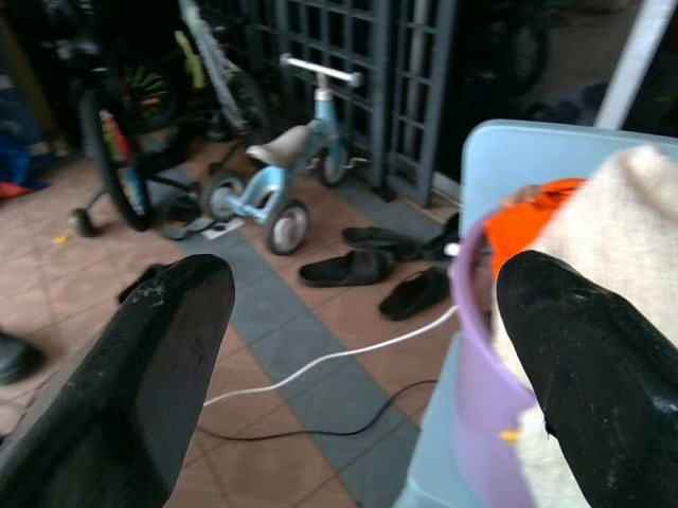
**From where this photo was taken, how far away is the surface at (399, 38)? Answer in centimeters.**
around 120.4 cm

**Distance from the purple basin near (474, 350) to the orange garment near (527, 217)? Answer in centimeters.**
around 12.7 cm

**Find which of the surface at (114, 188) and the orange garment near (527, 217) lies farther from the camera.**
the surface at (114, 188)

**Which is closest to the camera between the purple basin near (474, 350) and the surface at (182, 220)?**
the purple basin near (474, 350)

